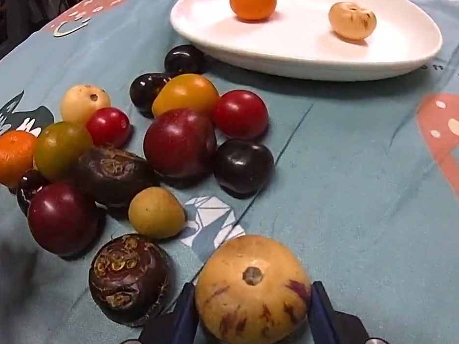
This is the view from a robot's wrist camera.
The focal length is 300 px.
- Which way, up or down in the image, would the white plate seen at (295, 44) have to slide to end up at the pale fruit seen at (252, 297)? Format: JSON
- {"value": "down"}
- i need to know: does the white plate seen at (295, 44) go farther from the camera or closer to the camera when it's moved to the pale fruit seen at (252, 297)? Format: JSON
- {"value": "closer"}
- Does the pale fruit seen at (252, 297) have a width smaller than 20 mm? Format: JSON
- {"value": false}
